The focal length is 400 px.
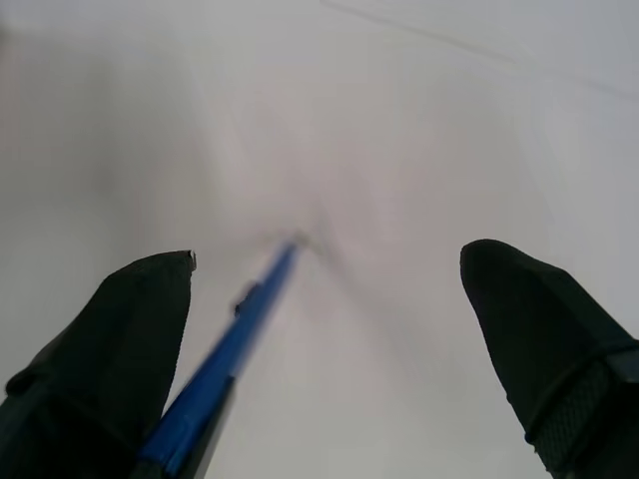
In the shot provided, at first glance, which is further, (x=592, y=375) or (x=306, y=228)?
(x=306, y=228)

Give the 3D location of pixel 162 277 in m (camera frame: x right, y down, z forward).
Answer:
(-0.030, 0.009, 0.080)

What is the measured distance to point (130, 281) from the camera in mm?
72

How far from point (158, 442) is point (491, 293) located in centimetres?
7.2

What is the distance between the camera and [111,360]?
0.198 feet

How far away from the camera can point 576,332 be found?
0.204 ft

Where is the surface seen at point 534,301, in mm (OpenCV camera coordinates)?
(41, 12, 71)

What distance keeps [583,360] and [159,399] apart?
0.238ft

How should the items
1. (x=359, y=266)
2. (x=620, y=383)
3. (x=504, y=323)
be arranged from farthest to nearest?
1. (x=359, y=266)
2. (x=504, y=323)
3. (x=620, y=383)

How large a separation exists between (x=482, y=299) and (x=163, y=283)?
70 mm

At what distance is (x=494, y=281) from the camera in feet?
0.28

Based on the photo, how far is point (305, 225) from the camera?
0.671 ft

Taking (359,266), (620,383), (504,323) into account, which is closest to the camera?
(620,383)

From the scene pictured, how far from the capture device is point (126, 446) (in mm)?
60

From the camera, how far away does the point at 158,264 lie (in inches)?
3.25

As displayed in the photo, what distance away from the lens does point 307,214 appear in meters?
0.21

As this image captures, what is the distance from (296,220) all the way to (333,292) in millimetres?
47

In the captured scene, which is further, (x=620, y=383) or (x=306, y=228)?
(x=306, y=228)

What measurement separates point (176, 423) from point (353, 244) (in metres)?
0.14

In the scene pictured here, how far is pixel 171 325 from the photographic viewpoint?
0.270 feet

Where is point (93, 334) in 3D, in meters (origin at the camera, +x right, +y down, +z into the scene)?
(-0.034, 0.016, 0.061)

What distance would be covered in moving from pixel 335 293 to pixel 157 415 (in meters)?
0.12

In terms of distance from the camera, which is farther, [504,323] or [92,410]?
[504,323]
